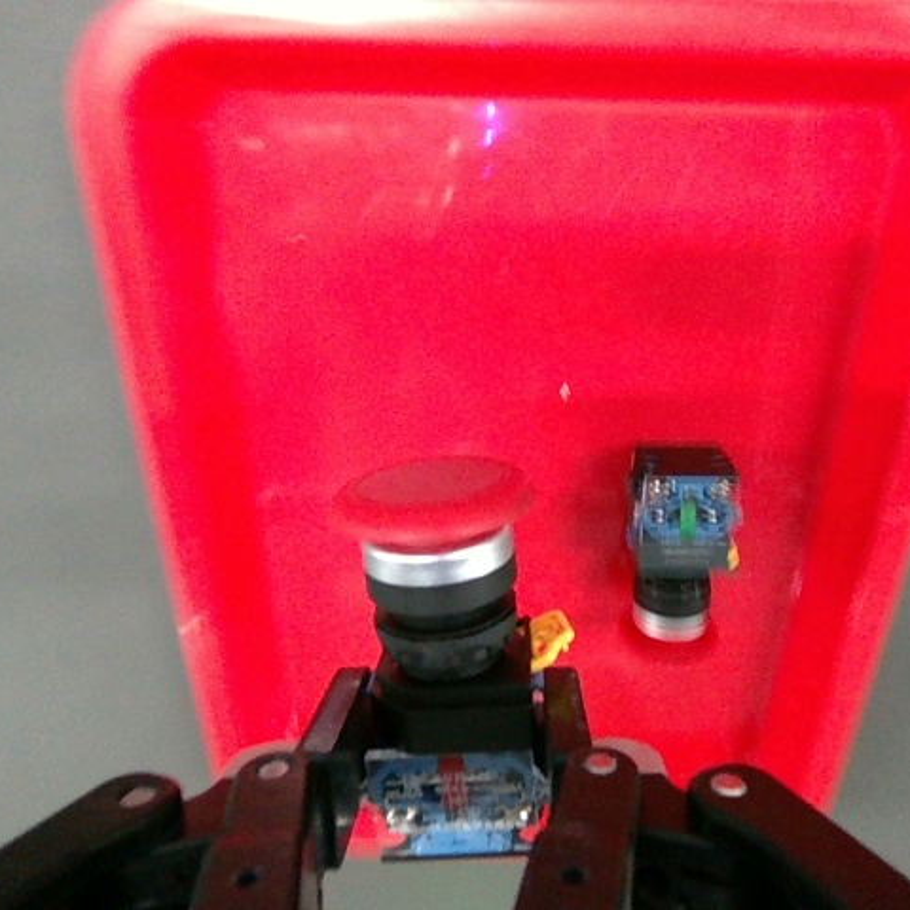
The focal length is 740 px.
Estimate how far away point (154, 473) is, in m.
0.25
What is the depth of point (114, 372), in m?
0.26
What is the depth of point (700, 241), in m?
0.24
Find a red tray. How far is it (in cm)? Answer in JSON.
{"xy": [539, 236], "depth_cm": 23.8}
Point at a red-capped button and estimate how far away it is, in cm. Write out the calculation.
Position in the image: (436, 503)
Endpoints: (335, 524), (529, 485)
Span in the image = sqrt((529 - 335)^2 + (524 - 485)^2) = 198 px
Physical span: about 3.9 cm
Depth = focal length * physical span / span in the image = 740 * 3.9 / 198 = 14.6 cm
